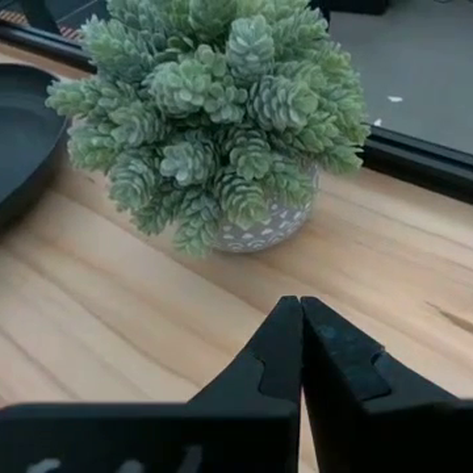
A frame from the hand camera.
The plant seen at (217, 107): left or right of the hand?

Left

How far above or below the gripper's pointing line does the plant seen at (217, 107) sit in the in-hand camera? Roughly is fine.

Up 0.05 m

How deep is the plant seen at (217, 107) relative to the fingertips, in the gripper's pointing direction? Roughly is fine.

0.08 m

